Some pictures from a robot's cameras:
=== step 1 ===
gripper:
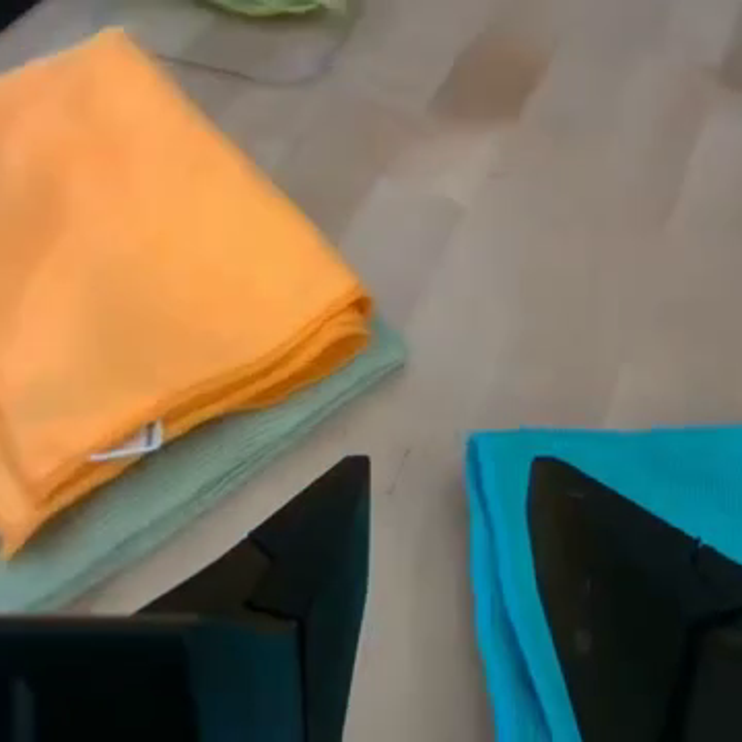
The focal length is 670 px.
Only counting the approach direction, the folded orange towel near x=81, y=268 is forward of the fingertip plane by 163 mm.
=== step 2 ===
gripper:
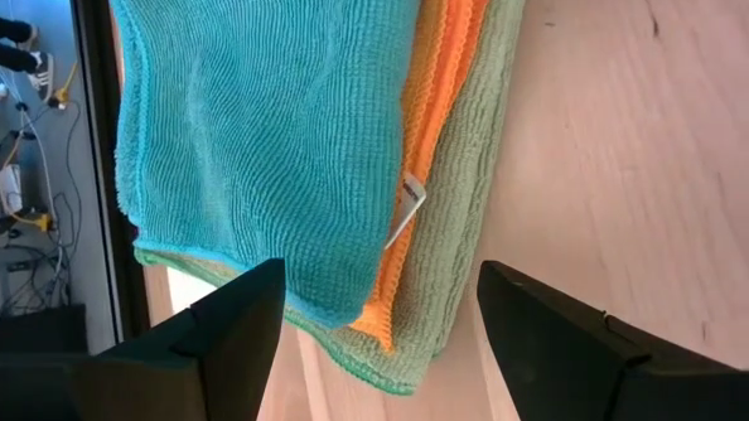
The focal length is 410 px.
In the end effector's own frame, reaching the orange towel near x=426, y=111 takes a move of 15 mm to the right, 40 mm up and 37 mm forward.
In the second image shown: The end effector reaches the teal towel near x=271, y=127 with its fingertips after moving 38 mm to the left, 33 mm up and 50 mm forward.
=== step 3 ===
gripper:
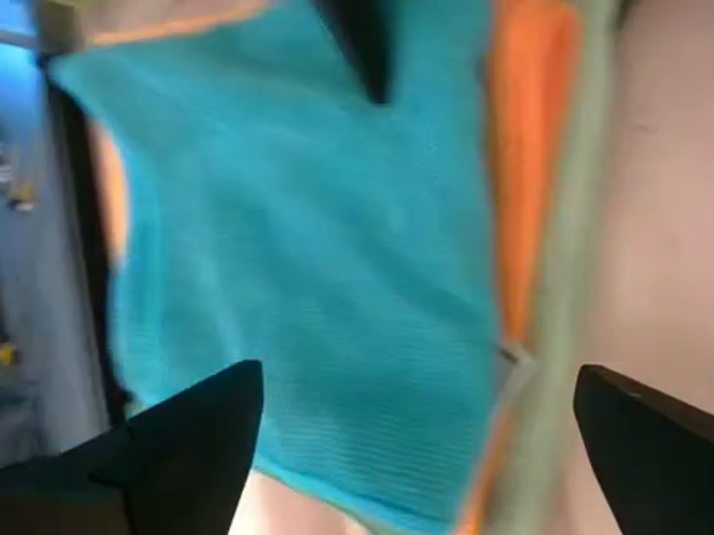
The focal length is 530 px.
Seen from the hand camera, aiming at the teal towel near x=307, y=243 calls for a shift up.
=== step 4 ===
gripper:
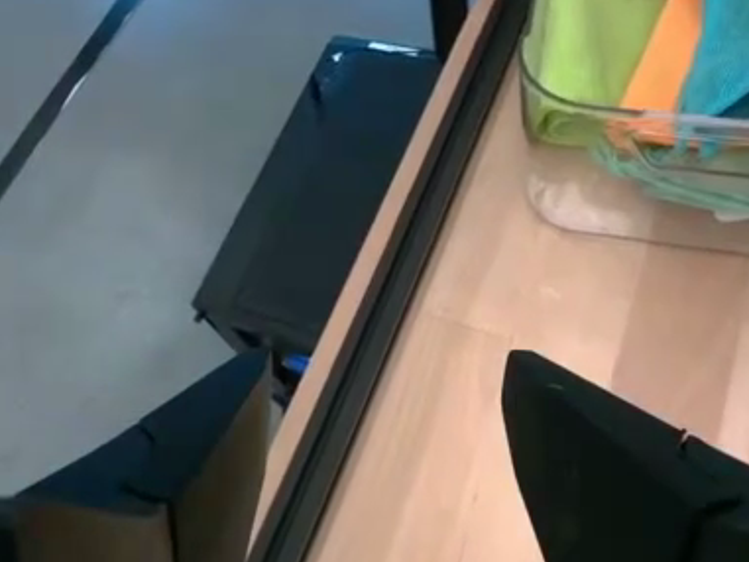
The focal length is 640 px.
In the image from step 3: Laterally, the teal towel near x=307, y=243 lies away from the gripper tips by 33 mm to the left.
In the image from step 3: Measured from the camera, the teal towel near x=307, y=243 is 171 mm away.
